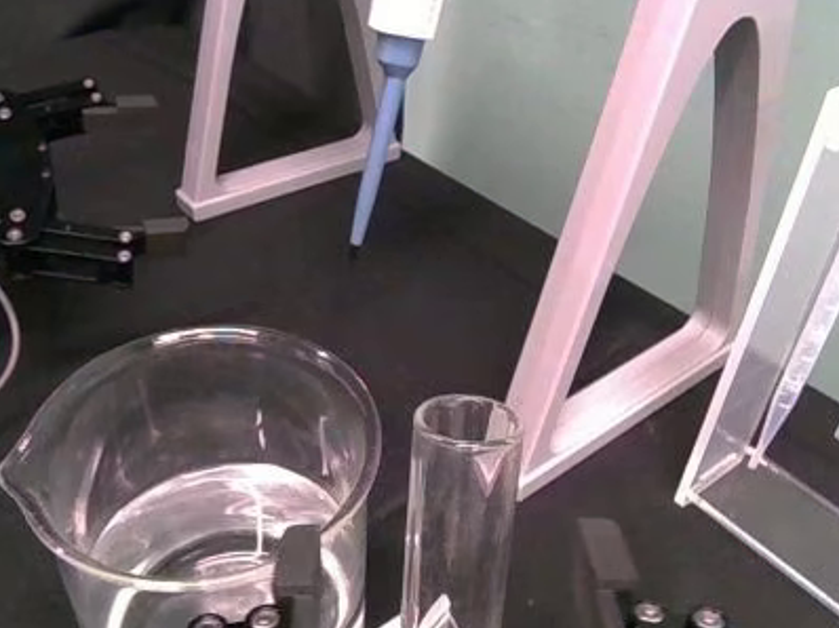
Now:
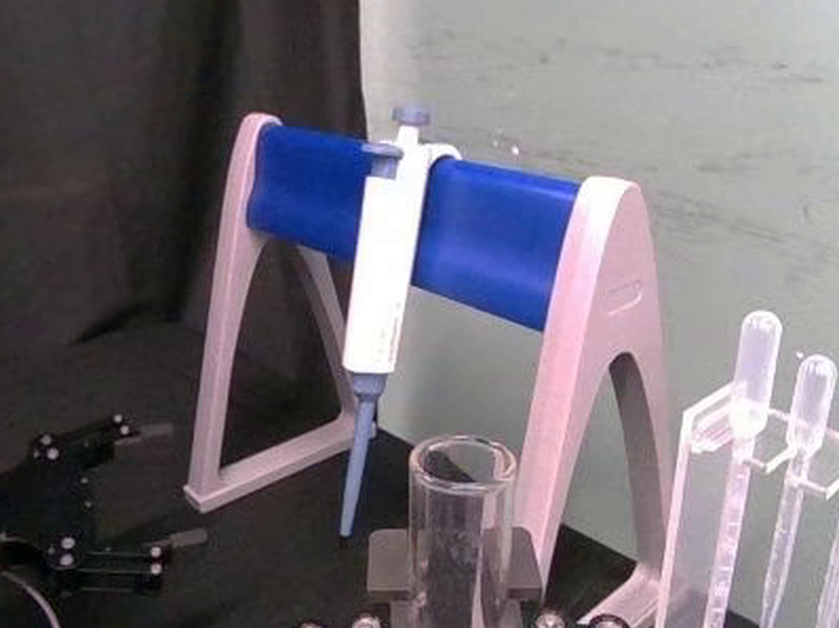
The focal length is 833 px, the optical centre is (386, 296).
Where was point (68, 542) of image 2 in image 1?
[18, 214]
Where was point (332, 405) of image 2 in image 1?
[351, 121]
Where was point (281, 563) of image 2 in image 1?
[280, 281]
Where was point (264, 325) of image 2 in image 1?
[281, 43]
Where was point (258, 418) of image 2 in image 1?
[265, 133]
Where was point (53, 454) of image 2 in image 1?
[5, 114]
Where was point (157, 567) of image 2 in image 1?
[125, 255]
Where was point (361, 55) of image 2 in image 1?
out of view
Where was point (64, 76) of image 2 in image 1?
out of view
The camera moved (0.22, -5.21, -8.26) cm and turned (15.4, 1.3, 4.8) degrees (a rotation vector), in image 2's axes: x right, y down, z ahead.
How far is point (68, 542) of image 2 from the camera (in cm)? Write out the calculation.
Same point in image 1: (18, 214)
Lens distortion: small
Without the rotation = (18, 214) rotated by (-15.4, -1.3, -4.8) degrees = (-7, 473)
Parallax in x = -7 − 68 = -75 px
Pixels from centre = -7 − 386 = -393 px
Depth = (focal length × move right − pixels from centre × move ahead) / parallax = (833 × 0.22 − (-393) × (-8.26)) / (-75) = (183.26 − 3246.18) / (-75) = -3062.92 / (-75) = 40.8 cm
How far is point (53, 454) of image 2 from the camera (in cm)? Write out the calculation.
Same point in image 1: (5, 114)
Lens distortion: small
Without the rotation = (5, 114) rotated by (-15.4, -1.3, -4.8) degrees = (-16, 373)
Parallax in y = 373 − 454 = -81 px
Pixels from centre = 373 − 296 = 77 px
Depth = (focal length × move down − pixels from centre × move ahead) / parallax = (833 × (-5.21) − 77 × (-8.26)) / (-81) = (-4339.93 − (-636.02)) / (-81) = -3703.91 / (-81) = 45.7 cm
